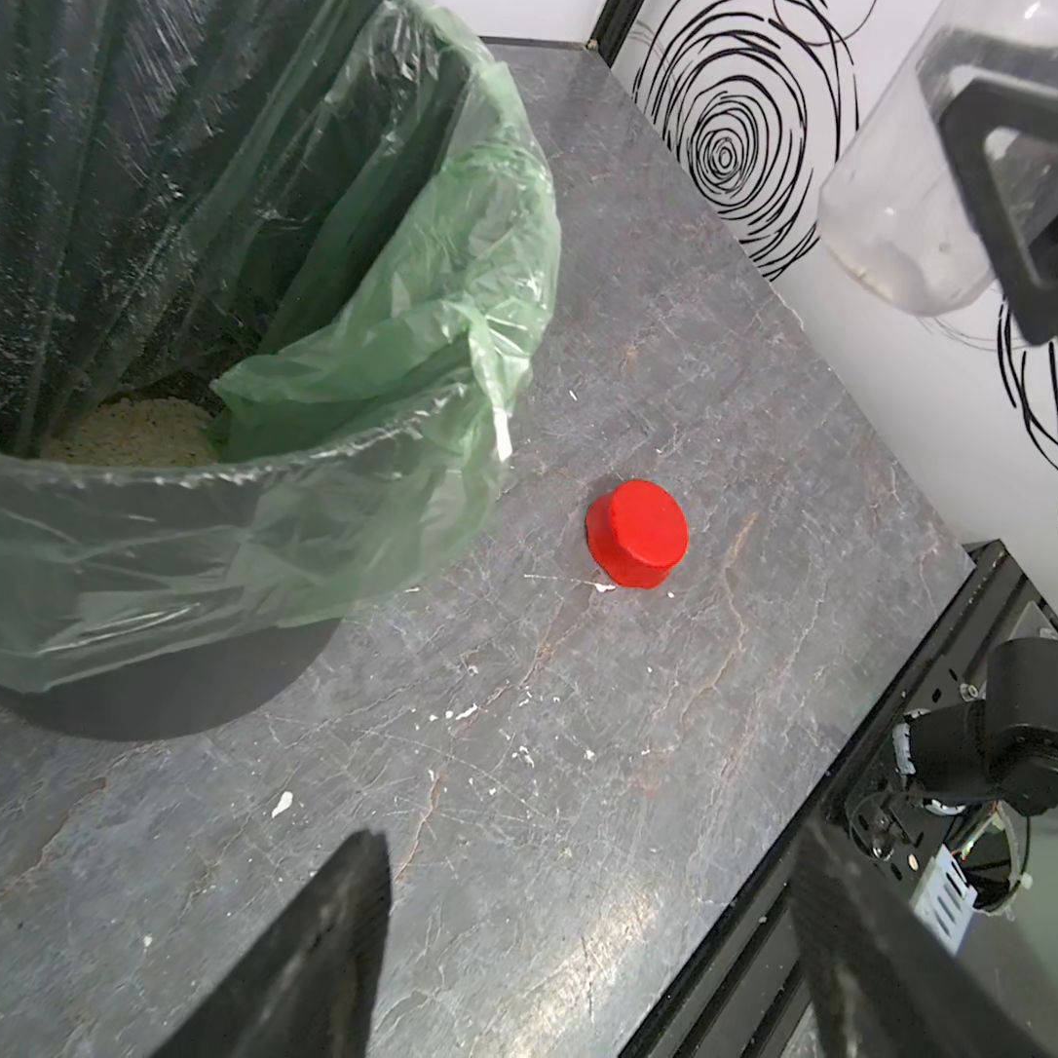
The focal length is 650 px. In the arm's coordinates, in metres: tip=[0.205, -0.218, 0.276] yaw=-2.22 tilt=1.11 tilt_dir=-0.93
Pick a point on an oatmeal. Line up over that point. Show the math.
Oatmeal: at (137, 422)
Spot straight below the gripper: (306, 902)
Offset right in the image ≈ -0.123 m
Offset up in the image ≈ 0.187 m
Image right, in the arm's axes = (cos(yaw), sin(yaw)) = (cos(-2.22), sin(-2.22)) = (-0.605, -0.797)
Image up, in the arm's axes = (-sin(yaw), cos(yaw)) = (0.797, -0.605)
Move = offset right × image right + offset up × image up = -0.123 × (-0.605, -0.797) + 0.187 × (0.797, -0.605) = (0.223, -0.015) m
Target = tip + move = (0.205, -0.218) + (0.223, -0.015) = (0.428, -0.233) m
Length of the move = √(0.223² + (-0.015)²) = 0.224 m
Lined up already (within 0.02 m)? 0.224 ≥ 0.02, so no
